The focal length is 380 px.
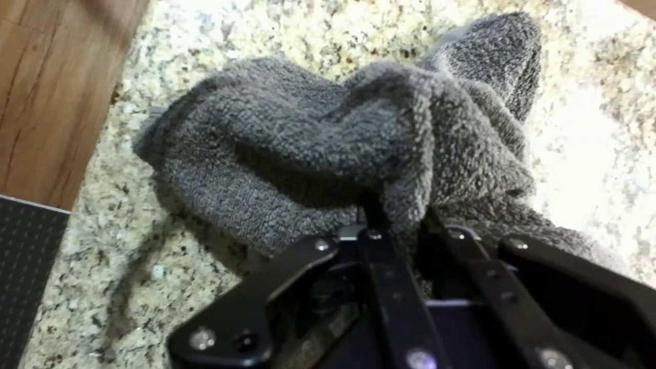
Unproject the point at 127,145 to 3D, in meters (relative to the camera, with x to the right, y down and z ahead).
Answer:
(-0.141, -0.028, 0.262)

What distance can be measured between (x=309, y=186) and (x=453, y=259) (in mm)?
72

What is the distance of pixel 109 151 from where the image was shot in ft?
0.85

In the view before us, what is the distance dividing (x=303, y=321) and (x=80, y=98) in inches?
44.26

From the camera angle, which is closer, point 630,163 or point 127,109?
point 127,109

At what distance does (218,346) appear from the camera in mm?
82

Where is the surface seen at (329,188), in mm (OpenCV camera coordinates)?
(0, 1, 164)

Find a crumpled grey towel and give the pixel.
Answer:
[287, 128]

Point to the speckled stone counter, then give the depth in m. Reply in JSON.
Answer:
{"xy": [91, 286], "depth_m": 0.257}

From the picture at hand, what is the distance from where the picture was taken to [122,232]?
0.26 m

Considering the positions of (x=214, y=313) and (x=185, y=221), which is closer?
(x=214, y=313)

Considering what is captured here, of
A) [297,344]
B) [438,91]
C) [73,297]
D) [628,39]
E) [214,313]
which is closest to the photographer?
[214,313]

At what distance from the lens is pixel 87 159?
3.300 ft

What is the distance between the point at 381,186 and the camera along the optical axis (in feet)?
0.48

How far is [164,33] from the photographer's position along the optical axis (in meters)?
0.27

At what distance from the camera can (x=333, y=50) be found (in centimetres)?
29.5

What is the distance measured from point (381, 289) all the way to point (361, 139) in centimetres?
6.5

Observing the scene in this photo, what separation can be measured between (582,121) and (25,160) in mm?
1200

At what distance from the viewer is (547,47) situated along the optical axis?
1.131 feet
